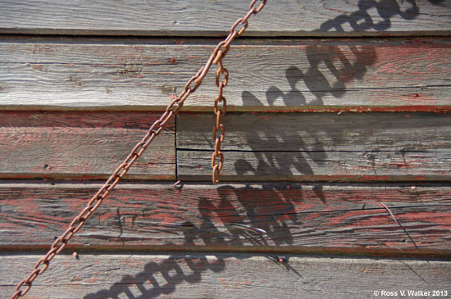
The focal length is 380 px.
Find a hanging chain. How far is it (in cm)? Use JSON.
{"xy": [220, 122], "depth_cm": 75.8}
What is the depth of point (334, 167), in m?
0.857
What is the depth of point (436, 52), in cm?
84.0
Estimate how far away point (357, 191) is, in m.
0.865
